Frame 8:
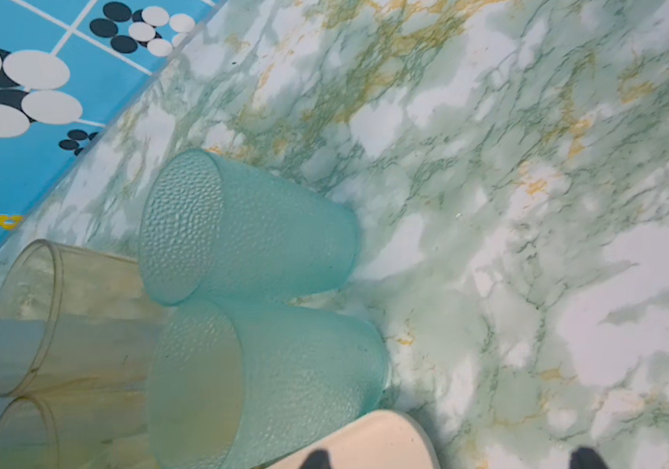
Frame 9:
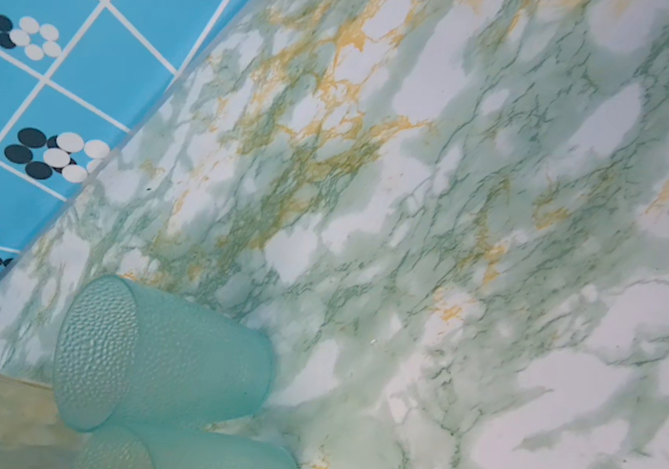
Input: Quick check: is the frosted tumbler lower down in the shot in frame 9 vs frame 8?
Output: Yes.
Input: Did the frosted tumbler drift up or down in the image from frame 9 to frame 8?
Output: Up.
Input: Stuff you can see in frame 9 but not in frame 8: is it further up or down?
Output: Up.
